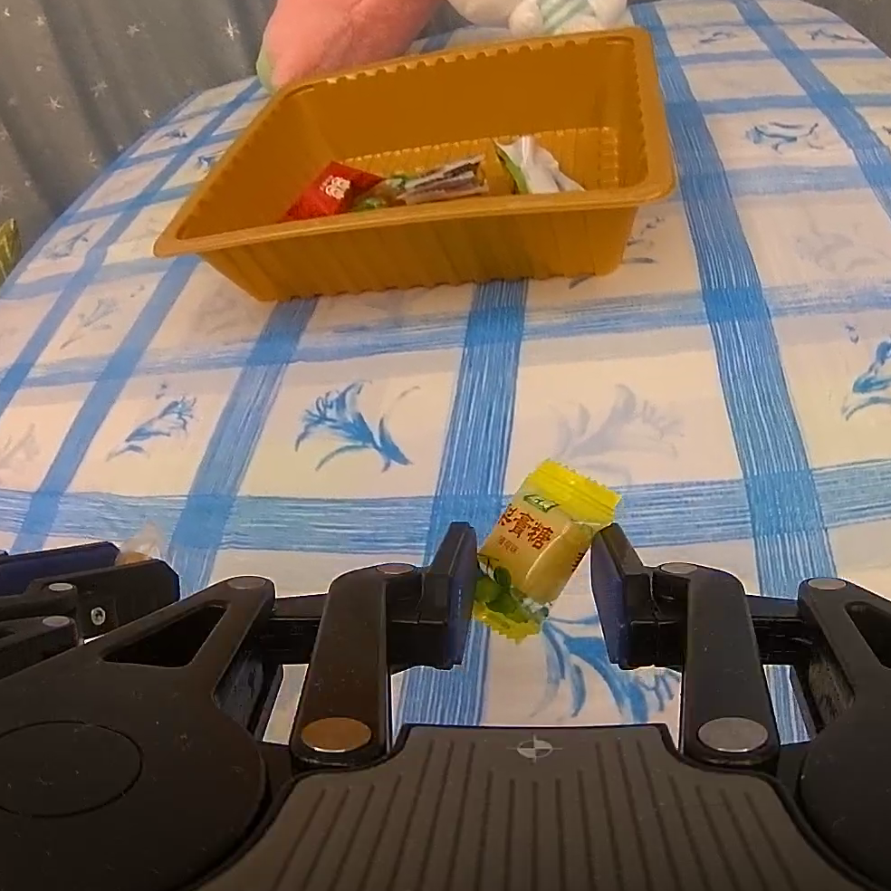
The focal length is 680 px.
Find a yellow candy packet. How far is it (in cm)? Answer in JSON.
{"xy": [537, 545], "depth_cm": 13.8}
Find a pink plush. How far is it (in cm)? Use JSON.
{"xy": [346, 14], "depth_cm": 51.6}
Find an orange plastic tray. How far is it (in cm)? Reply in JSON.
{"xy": [588, 91], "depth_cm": 42.6}
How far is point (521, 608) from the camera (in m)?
0.14
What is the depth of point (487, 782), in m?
0.05
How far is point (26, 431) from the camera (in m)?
0.33
